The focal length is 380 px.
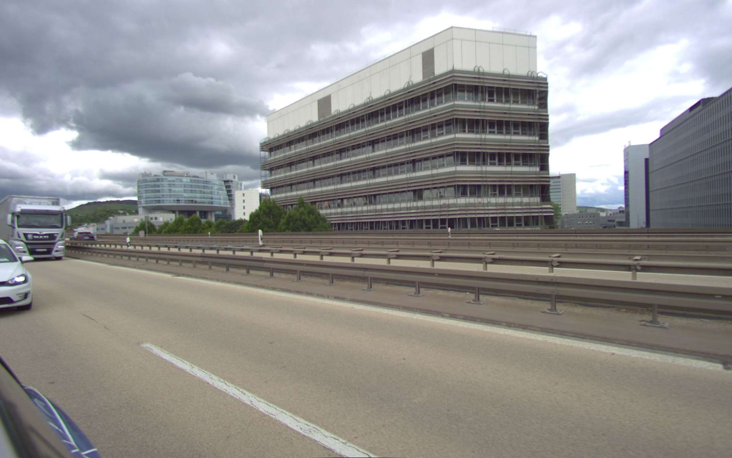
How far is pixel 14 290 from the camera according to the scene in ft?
27.7

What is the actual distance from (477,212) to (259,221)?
29.2 meters

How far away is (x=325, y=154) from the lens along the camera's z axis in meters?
71.6

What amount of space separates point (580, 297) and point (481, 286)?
159 centimetres

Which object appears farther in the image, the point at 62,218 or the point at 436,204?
the point at 436,204

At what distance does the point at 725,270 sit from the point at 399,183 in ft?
167

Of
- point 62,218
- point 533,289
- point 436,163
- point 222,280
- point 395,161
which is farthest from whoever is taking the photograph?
point 395,161

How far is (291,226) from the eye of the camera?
153 ft

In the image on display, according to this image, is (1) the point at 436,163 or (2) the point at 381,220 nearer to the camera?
(1) the point at 436,163

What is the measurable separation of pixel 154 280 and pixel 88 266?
951 centimetres

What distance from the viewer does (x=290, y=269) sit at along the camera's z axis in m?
10.2

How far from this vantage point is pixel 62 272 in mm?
16523

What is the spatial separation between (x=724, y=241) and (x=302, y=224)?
3811 centimetres

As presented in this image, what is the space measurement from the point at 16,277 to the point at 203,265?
735 centimetres

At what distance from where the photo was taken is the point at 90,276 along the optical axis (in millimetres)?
14375

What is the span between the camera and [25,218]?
24857mm

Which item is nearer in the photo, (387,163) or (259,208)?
(259,208)

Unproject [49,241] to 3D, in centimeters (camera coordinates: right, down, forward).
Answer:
(-1965, 88, 2406)

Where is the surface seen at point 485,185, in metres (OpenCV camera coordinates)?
(16.56, -5.43, 50.15)

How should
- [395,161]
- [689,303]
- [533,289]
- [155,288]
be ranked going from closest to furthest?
1. [689,303]
2. [533,289]
3. [155,288]
4. [395,161]

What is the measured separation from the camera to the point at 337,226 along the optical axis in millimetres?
69720

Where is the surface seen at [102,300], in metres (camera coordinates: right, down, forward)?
(-6.09, 1.66, 8.99)

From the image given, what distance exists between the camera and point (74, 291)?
415 inches
